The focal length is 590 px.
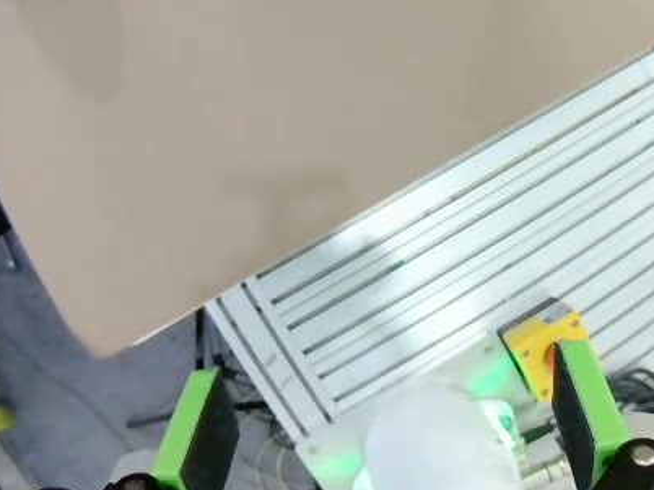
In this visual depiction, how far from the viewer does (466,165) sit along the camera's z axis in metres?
0.571

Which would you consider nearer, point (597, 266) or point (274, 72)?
point (274, 72)

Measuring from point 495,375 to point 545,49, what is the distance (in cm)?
33.8

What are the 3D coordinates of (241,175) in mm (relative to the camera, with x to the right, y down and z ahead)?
(-63, -51, 430)

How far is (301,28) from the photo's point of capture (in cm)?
41.6

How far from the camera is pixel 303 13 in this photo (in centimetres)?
41.4

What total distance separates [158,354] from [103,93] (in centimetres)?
106.6

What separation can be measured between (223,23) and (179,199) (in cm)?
13.5

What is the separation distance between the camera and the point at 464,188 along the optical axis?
22.64 inches

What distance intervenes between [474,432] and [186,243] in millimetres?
306

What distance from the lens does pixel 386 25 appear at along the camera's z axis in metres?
0.417

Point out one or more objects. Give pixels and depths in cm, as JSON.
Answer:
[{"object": "table", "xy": [350, 17], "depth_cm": 41.6}]

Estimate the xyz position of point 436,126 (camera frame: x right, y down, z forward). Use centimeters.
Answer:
(8.2, -8.9, 42.9)

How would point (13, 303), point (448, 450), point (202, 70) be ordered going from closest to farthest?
1. point (202, 70)
2. point (448, 450)
3. point (13, 303)

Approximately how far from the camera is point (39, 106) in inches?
16.41

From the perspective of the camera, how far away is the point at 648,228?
58.6cm

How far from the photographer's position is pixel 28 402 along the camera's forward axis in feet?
4.602

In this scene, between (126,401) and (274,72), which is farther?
(126,401)
